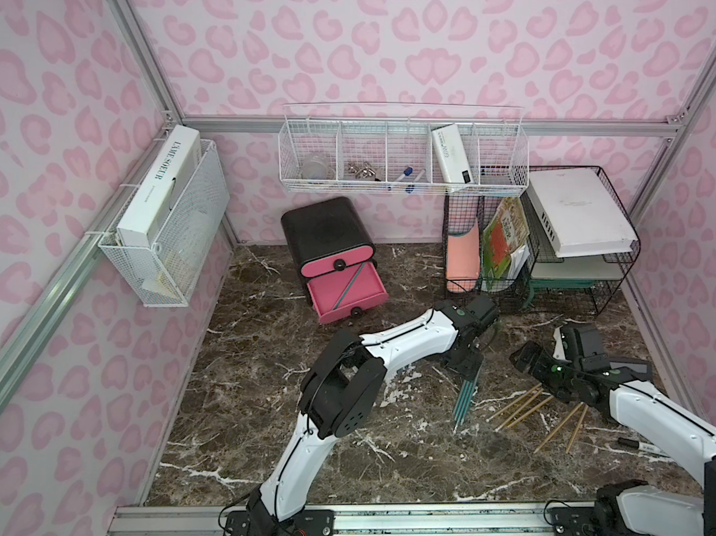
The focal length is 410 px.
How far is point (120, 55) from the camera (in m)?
0.796
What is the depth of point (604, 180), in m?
1.041
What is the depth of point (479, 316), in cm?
76.5
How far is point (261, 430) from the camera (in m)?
0.876
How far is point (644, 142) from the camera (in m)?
1.032
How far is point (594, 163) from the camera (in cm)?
106.6
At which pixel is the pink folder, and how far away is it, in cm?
(462, 254), 115.0 cm
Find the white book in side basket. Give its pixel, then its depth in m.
(154, 203), 0.694 m
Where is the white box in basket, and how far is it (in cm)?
(454, 160), 93.5 cm
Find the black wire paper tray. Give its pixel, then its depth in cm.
(604, 272), 92.3 cm
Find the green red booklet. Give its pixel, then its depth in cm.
(507, 239), 103.4 cm
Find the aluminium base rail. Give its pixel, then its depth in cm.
(195, 534), 76.3 cm
